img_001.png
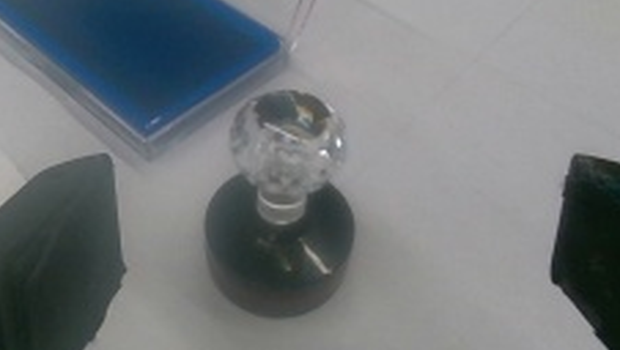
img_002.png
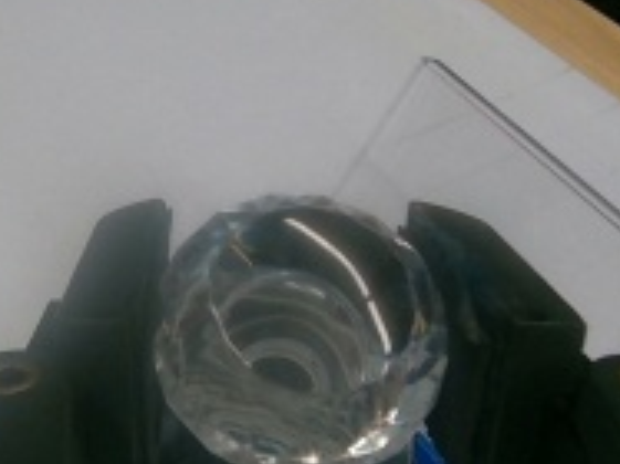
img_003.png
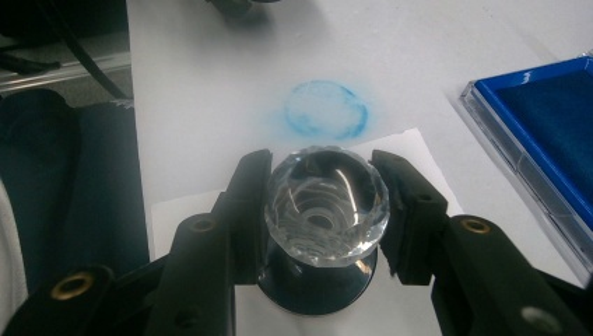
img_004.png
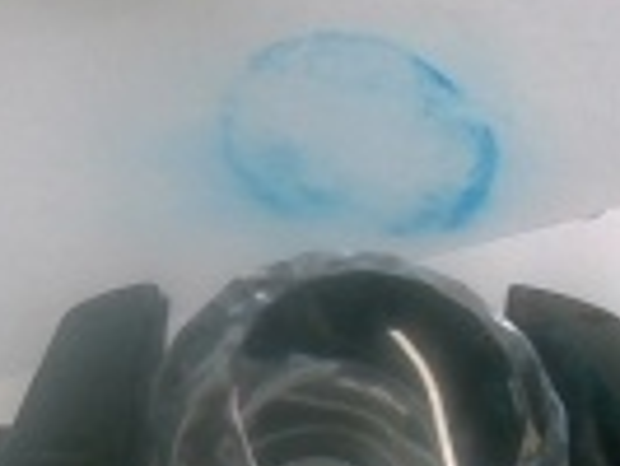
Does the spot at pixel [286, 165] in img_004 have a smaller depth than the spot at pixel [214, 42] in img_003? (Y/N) Y.
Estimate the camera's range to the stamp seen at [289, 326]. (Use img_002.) 8.7cm.
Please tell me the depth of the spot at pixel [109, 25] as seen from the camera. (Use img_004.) 19.0cm.
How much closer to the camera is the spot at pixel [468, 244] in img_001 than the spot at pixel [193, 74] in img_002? 9.1cm.
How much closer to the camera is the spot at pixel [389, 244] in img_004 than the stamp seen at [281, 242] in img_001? 3.2cm.
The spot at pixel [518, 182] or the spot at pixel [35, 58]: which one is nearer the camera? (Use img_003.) The spot at pixel [518, 182].
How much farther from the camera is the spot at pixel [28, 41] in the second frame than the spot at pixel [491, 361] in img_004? 23.6cm.
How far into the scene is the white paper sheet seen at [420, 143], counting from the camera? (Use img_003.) 17.0cm.
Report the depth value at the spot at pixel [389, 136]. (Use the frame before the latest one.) 17.1cm.
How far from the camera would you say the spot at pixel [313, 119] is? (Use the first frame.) 17.5cm.
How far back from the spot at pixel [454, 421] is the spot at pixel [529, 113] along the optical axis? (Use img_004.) 10.7cm.
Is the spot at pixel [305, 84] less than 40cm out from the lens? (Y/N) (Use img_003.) Y.
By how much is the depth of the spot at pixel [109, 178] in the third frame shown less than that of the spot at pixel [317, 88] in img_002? 15.9cm.
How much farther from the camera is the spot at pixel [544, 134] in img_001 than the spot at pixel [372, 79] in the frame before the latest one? 8.8cm.
